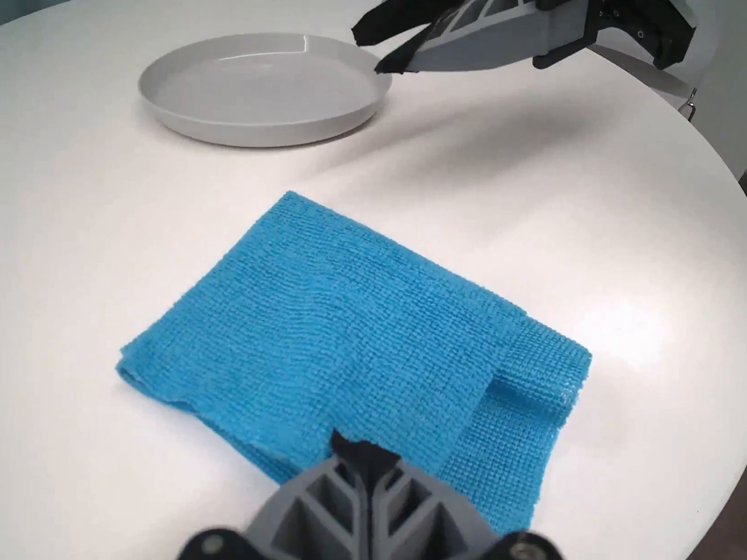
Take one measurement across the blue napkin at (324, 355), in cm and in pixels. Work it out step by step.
True size ≈ 15.1 cm
Edges: (193, 287), (543, 470)
Size in the image = √((543 - 193)² + (470 - 287)²) = 395 px
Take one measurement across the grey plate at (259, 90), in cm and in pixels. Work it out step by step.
True size ≈ 18.2 cm
Edges: (142, 96), (389, 84)
Size in the image = √((389 - 142)² + (96 - 84)²) = 247 px
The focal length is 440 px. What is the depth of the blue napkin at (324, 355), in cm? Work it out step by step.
Depth = focal length · true size / size in the image = 440 · 15.1 / 395 = 16.8 cm
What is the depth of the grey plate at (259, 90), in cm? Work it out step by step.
Depth = focal length · true size / size in the image = 440 · 18.2 / 247 = 32.4 cm
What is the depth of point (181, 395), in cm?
15.2
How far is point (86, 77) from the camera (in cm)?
33.8
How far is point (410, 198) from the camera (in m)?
0.254
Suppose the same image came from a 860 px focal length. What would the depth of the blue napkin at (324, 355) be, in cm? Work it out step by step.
Depth = focal length · true size / size in the image = 860 · 15.1 / 395 = 32.9 cm
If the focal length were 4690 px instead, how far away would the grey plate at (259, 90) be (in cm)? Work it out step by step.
Depth = focal length · true size / size in the image = 4690 · 18.2 / 247 = 345.6 cm
